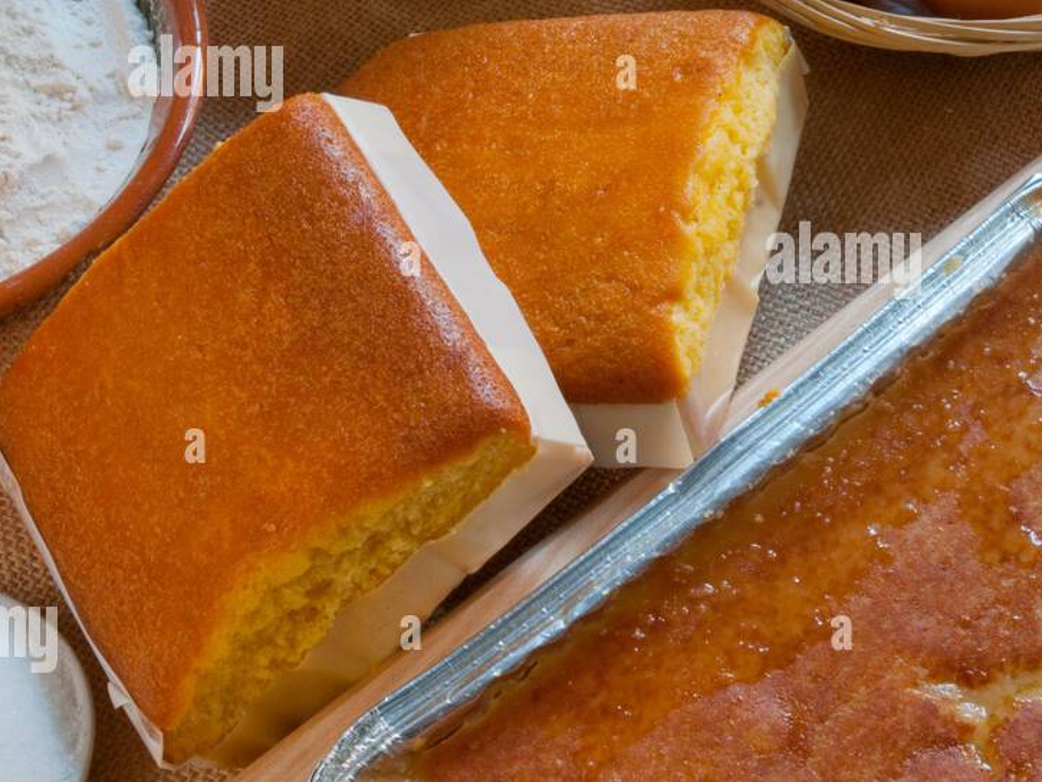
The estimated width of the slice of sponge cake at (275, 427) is 10.5cm.
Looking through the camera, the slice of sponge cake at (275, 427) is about 51.7cm away.
